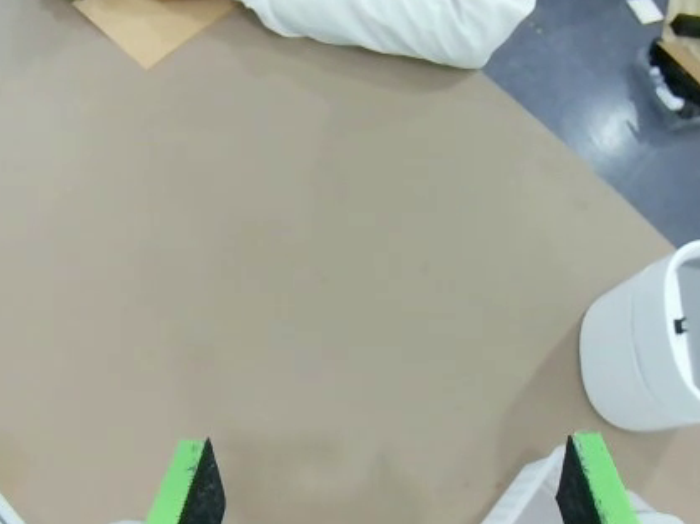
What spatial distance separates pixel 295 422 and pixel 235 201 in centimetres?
19.3

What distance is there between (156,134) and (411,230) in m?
0.25

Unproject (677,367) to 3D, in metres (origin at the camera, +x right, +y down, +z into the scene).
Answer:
(0.221, 0.071, 0.367)

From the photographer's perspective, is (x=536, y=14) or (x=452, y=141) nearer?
(x=452, y=141)

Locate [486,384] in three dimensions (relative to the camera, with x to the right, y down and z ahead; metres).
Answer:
(0.112, 0.101, 0.489)

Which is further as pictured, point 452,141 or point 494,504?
point 452,141

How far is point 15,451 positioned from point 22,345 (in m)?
0.09

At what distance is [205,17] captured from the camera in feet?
1.91

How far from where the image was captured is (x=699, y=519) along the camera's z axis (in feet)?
1.52

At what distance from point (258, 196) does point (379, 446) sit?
0.760 ft

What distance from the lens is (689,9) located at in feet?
6.32

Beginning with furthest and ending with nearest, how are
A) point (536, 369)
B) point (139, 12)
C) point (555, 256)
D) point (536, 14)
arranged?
point (536, 14)
point (139, 12)
point (555, 256)
point (536, 369)

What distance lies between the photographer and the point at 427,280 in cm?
51.3

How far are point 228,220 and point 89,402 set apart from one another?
7.49 inches

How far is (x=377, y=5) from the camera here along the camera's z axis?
525 millimetres

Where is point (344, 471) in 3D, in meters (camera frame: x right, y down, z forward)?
(-0.006, 0.161, 0.453)

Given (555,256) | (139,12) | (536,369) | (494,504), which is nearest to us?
(494,504)

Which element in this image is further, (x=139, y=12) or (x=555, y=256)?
(x=139, y=12)

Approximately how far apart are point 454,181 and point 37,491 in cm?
44.8

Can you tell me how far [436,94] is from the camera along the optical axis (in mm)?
579

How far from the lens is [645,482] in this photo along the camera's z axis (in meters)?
0.47

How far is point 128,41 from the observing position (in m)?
0.56

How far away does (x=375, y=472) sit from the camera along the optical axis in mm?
455
